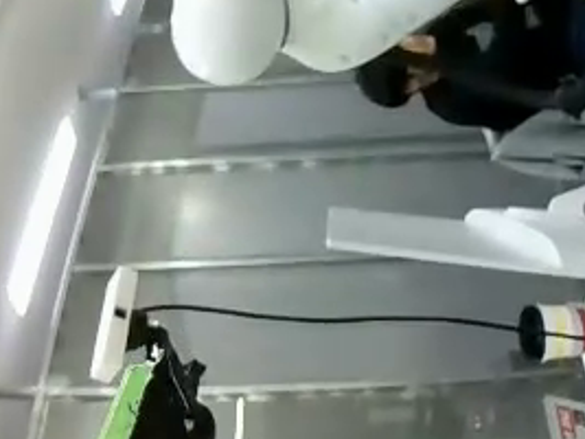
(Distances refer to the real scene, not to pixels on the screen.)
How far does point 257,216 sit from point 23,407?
3.980 feet

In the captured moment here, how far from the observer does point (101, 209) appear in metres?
3.313

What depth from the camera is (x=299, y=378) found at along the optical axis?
295.2 centimetres

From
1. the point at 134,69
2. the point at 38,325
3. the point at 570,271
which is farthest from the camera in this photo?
the point at 134,69

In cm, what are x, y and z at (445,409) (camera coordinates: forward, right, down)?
(285.5, 55.8, 70.6)

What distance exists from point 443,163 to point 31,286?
176.5 centimetres

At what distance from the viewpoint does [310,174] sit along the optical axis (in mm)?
3373

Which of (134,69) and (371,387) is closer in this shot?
(371,387)

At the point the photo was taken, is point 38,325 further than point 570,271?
Yes

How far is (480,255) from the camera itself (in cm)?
87.0

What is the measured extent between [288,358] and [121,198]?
996 mm

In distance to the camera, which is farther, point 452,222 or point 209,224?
point 209,224

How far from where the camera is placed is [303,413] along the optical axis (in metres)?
2.896

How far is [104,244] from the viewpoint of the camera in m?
3.215

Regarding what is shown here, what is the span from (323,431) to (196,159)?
1.275 meters

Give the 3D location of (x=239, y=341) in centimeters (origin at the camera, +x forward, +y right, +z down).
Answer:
(304.4, -20.6, 46.8)

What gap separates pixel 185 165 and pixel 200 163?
0.224 feet

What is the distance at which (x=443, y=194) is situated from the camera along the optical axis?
3277 millimetres

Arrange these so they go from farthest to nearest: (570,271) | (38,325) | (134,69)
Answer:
(134,69)
(38,325)
(570,271)

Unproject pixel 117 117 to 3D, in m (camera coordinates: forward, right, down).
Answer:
(3.592, -0.812, -0.461)

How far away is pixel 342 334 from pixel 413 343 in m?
0.271

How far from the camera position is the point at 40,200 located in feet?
9.633

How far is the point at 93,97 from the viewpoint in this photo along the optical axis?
355.4cm
